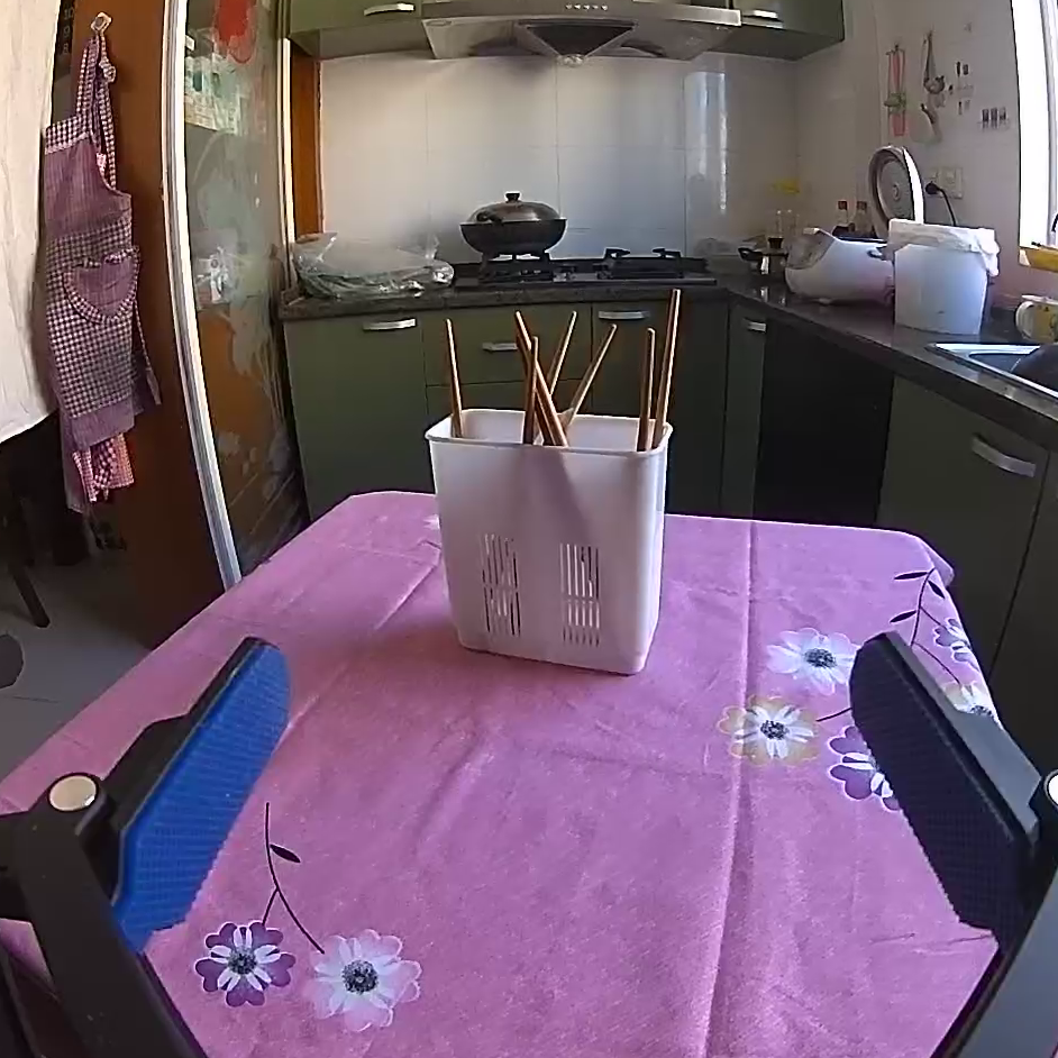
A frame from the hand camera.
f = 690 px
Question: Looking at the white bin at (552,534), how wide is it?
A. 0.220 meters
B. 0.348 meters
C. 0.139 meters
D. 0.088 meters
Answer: C

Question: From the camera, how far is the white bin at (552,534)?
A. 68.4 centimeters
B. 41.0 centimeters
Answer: B

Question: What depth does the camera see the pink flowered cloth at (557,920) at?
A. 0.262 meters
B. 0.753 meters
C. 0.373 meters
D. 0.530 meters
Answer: A

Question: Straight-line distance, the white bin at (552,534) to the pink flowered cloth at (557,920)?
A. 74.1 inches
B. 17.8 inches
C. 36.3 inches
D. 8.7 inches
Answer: D

